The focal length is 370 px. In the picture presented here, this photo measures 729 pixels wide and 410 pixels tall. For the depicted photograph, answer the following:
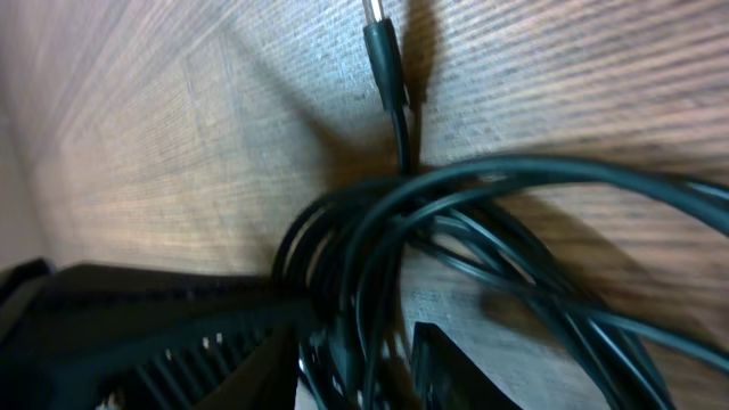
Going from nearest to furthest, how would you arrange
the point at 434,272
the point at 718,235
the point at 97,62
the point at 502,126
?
the point at 718,235
the point at 502,126
the point at 434,272
the point at 97,62

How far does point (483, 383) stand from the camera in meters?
0.06

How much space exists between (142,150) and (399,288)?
200mm

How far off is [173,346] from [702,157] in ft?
0.41

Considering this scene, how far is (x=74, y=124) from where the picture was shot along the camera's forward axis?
1.071 ft

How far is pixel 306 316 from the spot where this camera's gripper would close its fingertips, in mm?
29

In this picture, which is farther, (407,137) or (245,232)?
(245,232)

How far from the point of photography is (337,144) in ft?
0.40

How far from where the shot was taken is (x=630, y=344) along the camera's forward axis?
76 millimetres

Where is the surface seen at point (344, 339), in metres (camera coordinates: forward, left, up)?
(0.118, 0.005, -0.044)

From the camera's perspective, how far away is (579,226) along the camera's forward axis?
79 mm

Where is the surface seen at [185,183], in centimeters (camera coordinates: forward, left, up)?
(20.3, 9.7, 1.1)

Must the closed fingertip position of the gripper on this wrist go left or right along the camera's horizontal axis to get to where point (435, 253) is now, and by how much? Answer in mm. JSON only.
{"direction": "right", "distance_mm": 20}

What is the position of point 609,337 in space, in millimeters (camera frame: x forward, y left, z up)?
(77, -52, -28)

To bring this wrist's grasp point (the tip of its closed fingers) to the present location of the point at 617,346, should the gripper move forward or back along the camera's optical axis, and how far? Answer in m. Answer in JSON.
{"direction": "back", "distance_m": 0.018}

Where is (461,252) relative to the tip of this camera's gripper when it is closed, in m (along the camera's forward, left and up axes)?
(0.003, -0.027, 0.022)

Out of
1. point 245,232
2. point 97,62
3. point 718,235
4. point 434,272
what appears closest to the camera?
point 718,235

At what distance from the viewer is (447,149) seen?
3.78 inches

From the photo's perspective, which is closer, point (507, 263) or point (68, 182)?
point (507, 263)

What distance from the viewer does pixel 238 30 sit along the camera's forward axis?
14.3cm

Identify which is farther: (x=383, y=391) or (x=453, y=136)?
(x=383, y=391)

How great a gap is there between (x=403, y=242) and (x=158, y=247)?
20.9 cm

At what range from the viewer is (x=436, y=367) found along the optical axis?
74mm

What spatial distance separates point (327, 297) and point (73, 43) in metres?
0.30

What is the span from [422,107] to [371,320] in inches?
2.65

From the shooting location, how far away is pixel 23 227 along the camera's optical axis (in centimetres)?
59.4
